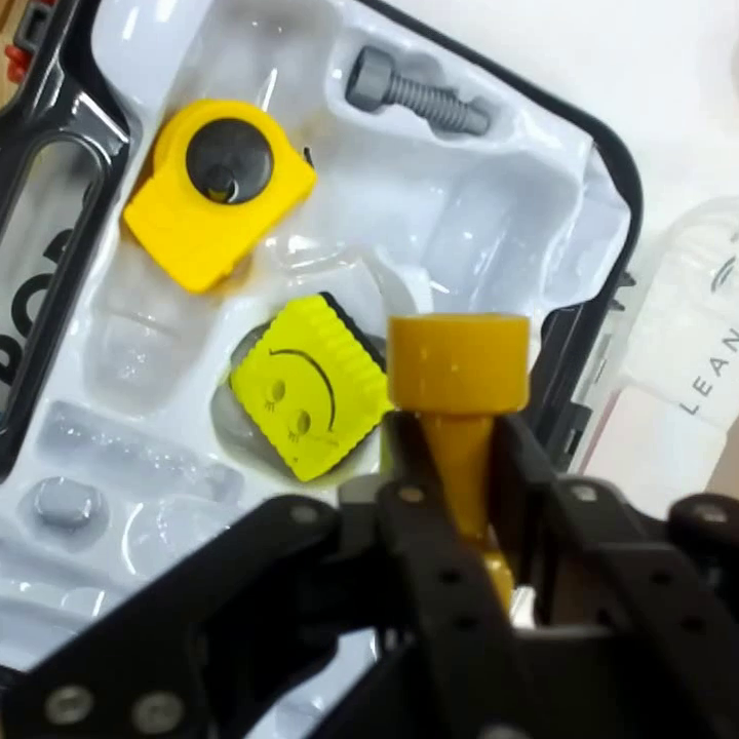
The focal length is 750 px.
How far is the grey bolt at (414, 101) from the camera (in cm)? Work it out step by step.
Actual span ≈ 5.5 cm
Edges: (351, 69), (481, 136)
Span in the image = √((481 - 351)² + (136 - 69)²) = 146 px
Distance = focal length · actual span / span in the image = 750 · 5.5 / 146 = 28.3 cm
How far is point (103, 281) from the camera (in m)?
0.256
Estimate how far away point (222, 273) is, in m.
0.264
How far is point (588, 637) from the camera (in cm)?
9.6
